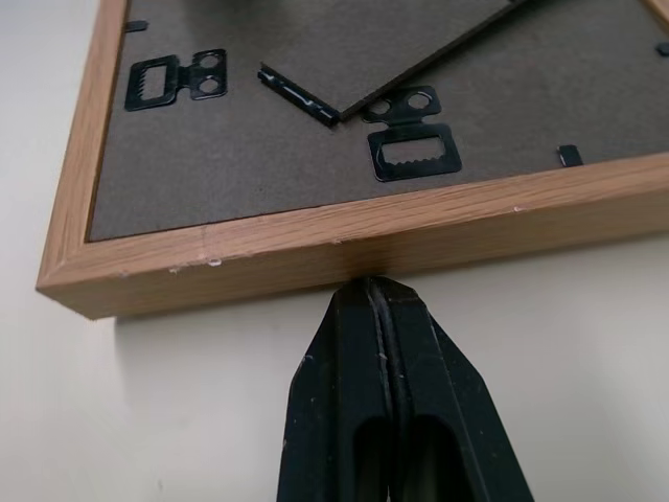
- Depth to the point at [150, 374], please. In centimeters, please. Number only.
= 9.7
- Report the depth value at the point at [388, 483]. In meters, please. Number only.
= 0.063
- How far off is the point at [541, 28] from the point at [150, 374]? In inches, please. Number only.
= 5.6
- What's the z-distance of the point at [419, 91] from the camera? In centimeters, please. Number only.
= 10.9
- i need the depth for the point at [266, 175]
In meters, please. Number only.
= 0.096
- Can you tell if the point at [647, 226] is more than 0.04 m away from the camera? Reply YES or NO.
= YES
